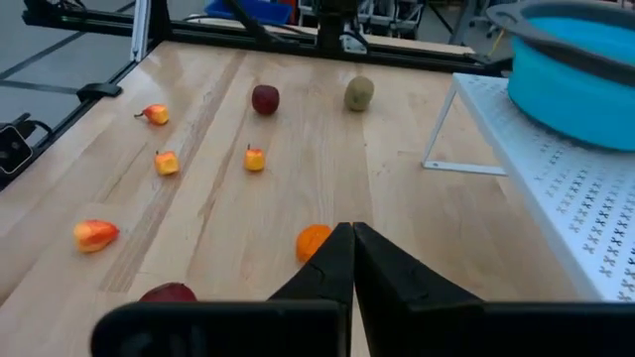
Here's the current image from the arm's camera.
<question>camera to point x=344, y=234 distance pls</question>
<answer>Approx. 3.6 in</answer>
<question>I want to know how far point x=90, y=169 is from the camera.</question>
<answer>Approx. 15.4 in</answer>
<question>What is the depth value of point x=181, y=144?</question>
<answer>Approx. 17.4 in</answer>
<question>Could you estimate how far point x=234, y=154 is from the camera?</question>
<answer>Approx. 17.3 in</answer>
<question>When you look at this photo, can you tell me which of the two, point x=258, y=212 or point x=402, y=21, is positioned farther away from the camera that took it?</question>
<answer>Point x=402, y=21</answer>
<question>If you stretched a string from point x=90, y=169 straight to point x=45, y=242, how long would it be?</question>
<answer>Approx. 4.3 in</answer>
